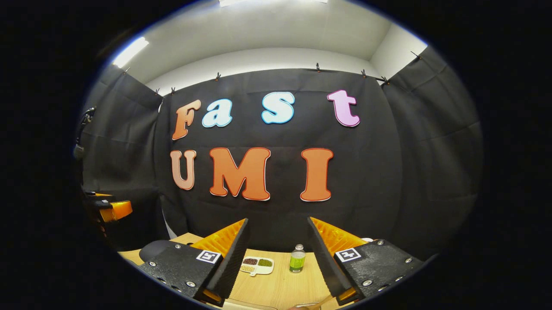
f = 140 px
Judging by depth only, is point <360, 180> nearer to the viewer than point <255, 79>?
yes
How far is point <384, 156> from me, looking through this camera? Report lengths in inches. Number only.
23.9
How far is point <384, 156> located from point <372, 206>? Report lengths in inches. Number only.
12.7
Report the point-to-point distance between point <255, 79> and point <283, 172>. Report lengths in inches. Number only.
27.6
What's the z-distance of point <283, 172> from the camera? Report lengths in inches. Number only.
26.7
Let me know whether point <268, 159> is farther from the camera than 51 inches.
no
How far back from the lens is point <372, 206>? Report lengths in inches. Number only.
23.0
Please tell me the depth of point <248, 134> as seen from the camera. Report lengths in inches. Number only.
28.3
